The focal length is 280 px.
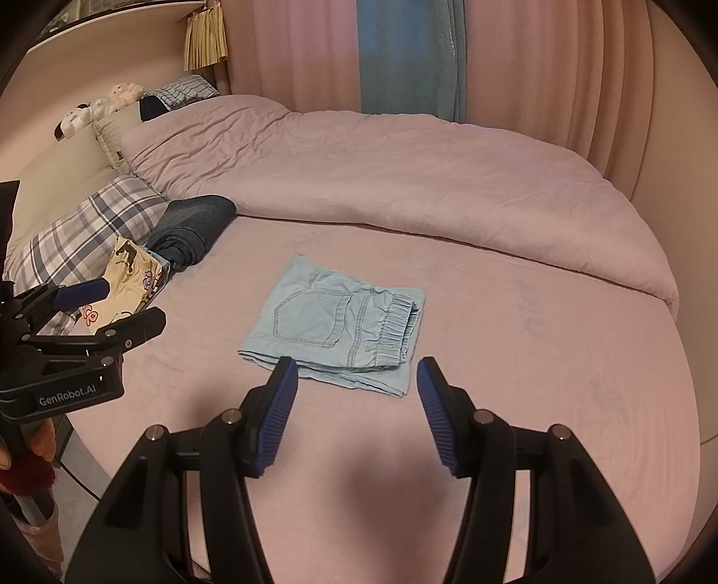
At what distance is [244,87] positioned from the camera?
1109mm

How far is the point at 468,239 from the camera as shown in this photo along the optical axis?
500 mm

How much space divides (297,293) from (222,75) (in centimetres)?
154.0

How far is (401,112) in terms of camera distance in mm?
1029

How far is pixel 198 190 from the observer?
2.156ft

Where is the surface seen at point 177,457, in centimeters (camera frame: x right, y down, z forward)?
(-5.9, 5.3, 6.2)

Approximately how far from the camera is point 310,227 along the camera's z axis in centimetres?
58.8

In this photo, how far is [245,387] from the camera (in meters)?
0.329

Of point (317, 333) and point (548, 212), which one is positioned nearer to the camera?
point (317, 333)

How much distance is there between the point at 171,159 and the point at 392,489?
1.034 meters

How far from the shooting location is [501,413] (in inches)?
11.16

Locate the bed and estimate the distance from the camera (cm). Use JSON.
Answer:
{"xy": [539, 359], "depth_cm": 32.7}

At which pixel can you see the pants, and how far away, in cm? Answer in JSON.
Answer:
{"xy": [334, 323], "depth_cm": 39.2}

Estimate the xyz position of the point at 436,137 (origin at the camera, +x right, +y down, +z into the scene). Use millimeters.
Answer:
(254, -515, 784)

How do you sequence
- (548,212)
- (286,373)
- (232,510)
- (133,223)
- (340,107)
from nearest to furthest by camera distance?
(232,510), (286,373), (548,212), (133,223), (340,107)

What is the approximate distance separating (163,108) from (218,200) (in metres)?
0.820

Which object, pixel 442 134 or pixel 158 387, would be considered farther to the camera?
pixel 442 134

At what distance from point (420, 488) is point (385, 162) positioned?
0.695 meters

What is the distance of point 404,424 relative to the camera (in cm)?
29.0
